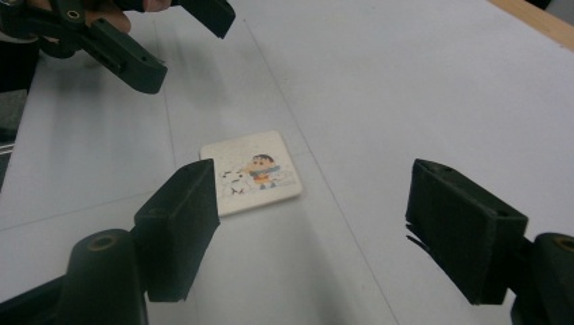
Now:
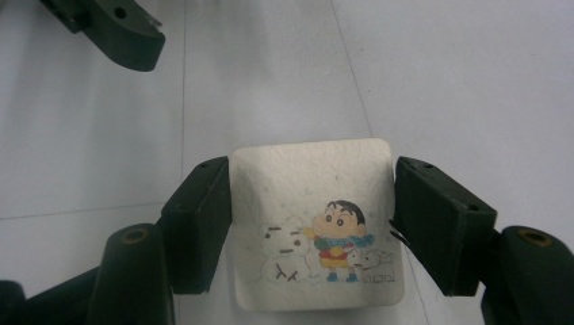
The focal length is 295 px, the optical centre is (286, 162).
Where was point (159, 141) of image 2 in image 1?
[157, 152]
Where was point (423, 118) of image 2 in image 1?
[331, 113]
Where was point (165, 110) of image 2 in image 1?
[158, 133]
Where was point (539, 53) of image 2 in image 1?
[400, 65]
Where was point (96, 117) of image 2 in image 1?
[111, 143]
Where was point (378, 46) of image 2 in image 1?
[296, 75]
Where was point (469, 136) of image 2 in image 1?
[361, 118]
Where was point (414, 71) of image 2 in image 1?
[322, 86]
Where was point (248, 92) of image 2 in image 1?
[213, 114]
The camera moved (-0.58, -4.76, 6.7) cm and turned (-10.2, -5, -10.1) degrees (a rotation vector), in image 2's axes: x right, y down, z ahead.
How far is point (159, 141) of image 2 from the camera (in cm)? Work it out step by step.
In image 1: (157, 152)
Lens distortion: small
Corrected for the turn = (157, 152) rotated by (10.2, 5, 10.1) degrees = (192, 80)
Parallax in y = 80 - 141 = -61 px
Pixels from centre = 80 - 162 = -82 px
Depth = (focal length * move down - pixels from centre * move ahead) / parallax = (295 * (-4.76) - (-82) * 6.7) / (-61) = (-1404.2 - (-549.4)) / (-61) = -854.8 / (-61) = 14.0 cm
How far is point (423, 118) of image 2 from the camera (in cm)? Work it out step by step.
In image 1: (331, 113)
Lens distortion: small
Corrected for the turn = (331, 113) rotated by (10.2, 5, 10.1) degrees = (374, 67)
Parallax in y = 67 - 118 = -51 px
Pixels from centre = 67 - 162 = -95 px
Depth = (focal length * move down - pixels from centre * move ahead) / parallax = (295 * (-4.76) - (-95) * 6.7) / (-51) = (-1404.2 - (-636.5)) / (-51) = -767.7 / (-51) = 15.1 cm
